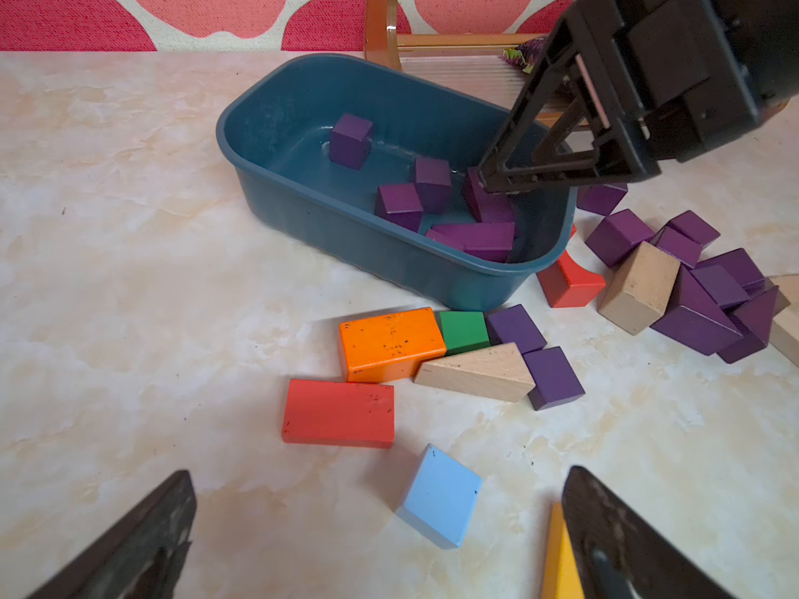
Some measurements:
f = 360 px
When the green block at x=462, y=324 and the orange block at x=386, y=343 are compared, the object farther from the robot's fingertips is the green block.
The translation of the orange block at x=386, y=343 that puts it where the light-blue block at x=440, y=496 is, in camera coordinates, is 0.9 in to the right, 2.3 in down and 1.6 in back.
